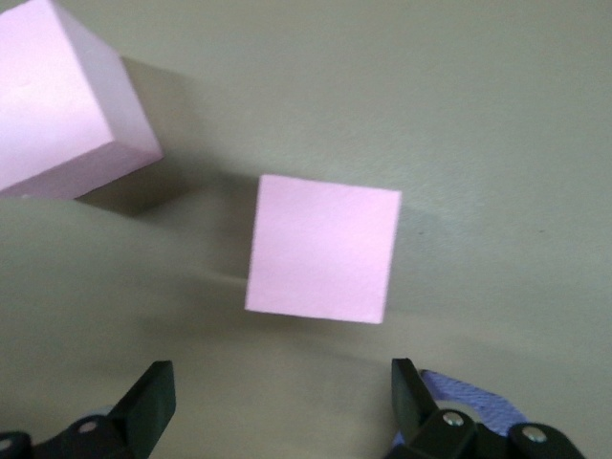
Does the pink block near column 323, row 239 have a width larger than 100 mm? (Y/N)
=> N.
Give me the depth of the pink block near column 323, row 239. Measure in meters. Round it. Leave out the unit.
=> 0.16
